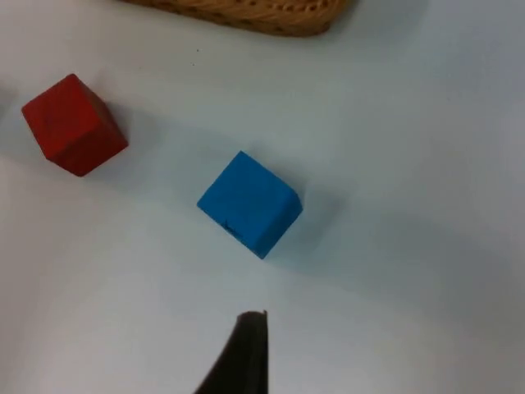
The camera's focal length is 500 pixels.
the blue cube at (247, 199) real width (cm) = 6.2
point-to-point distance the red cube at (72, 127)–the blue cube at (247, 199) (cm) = 14.3
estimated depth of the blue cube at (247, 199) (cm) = 33.2
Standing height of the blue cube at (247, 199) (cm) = 4.8
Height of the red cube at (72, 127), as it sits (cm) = 4.9
